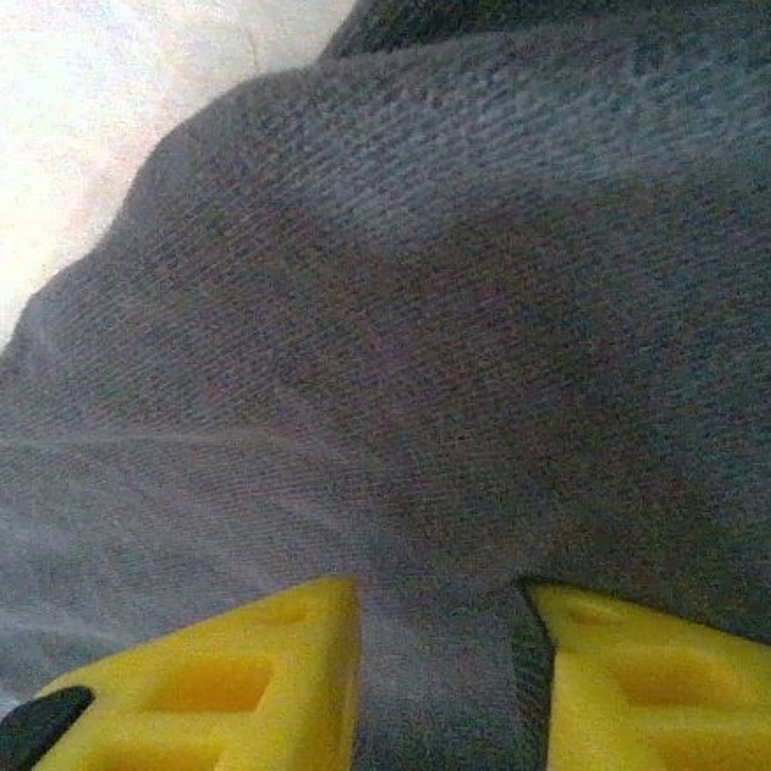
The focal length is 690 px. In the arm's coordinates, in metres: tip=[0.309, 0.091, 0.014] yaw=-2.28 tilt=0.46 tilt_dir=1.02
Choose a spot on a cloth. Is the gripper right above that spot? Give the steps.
Cloth: at (595, 279)
Spot straight below the gripper: (449, 594)
Offset right in the image ~ 0.014 m
Offset up in the image ~ 0.049 m
Image right, in the arm's axes = (cos(yaw), sin(yaw)) = (cos(-2.28), sin(-2.28)) = (-0.651, -0.759)
Image up, in the arm's axes = (-sin(yaw), cos(yaw)) = (0.759, -0.651)
Move = offset right * image right + offset up * image up = 0.014 * (-0.651, -0.759) + 0.049 * (0.759, -0.651) = (0.028, -0.043) m
Goal = tip + move = (0.309, 0.091) + (0.028, -0.043) = (0.337, 0.048) m
Distance to move = sqrt(0.028**2 + (-0.043)**2) = 0.051 m
Lined up (within 0.02 m)? 0.051 >= 0.02, so no
